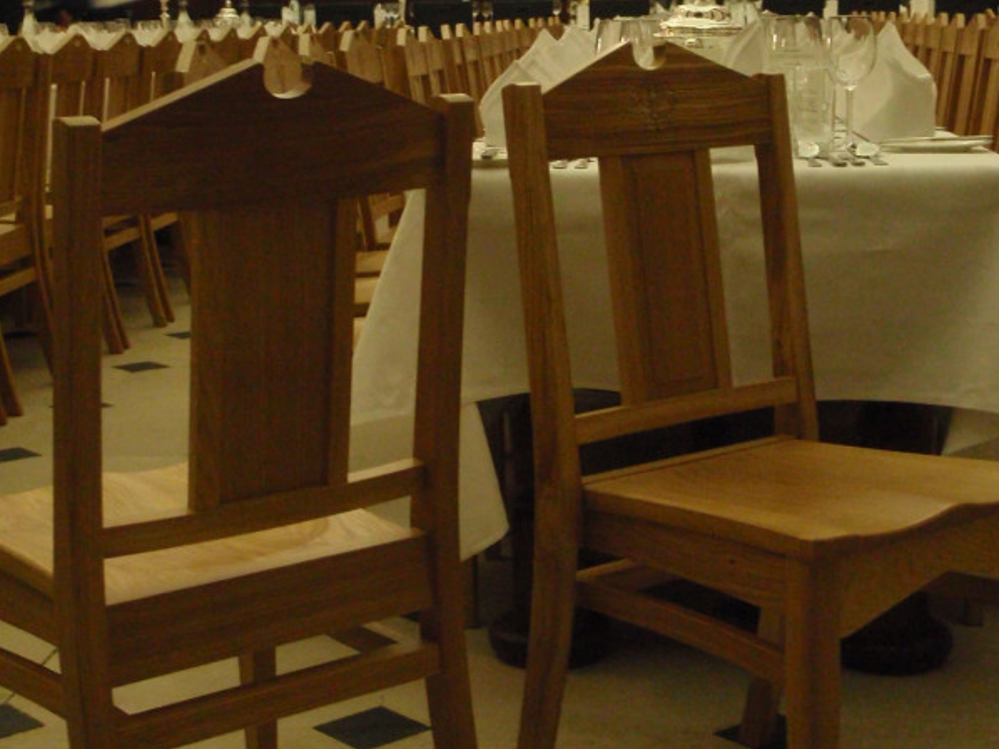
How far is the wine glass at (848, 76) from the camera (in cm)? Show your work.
Edges: (851, 15), (851, 158)
True size ≈ 25.0 cm
Size in pixels = 158 - 15 = 143 px
Focal length ≈ 1770 px
Depth = focal length * true size / size in pixels = 1770 * 25.0 / 143 = 309.4 cm
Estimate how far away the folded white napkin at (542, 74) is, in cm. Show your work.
Edges: (484, 138), (592, 30)
True size ≈ 29.5 cm
Size in pixels = sqrt((592 - 484)^2 + (138 - 30)^2) = 153 px
Depth = focal length * true size / size in pixels = 1770 * 29.5 / 153 = 341.3 cm
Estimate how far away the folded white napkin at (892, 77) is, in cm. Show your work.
Edges: (889, 22), (889, 143)
True size ≈ 21.4 cm
Size in pixels = 143 - 22 = 121 px
Depth = focal length * true size / size in pixels = 1770 * 21.4 / 121 = 313.0 cm
